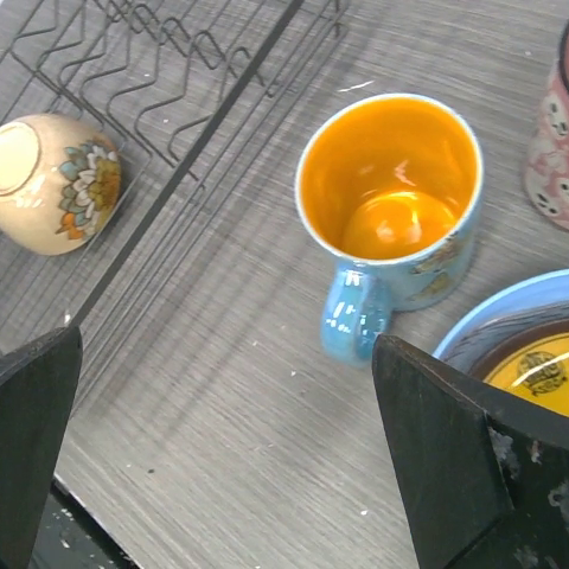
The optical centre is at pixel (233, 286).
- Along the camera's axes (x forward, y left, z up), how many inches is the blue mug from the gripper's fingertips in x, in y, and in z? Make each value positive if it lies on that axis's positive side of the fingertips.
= (5.9, -3.8, 3.4)
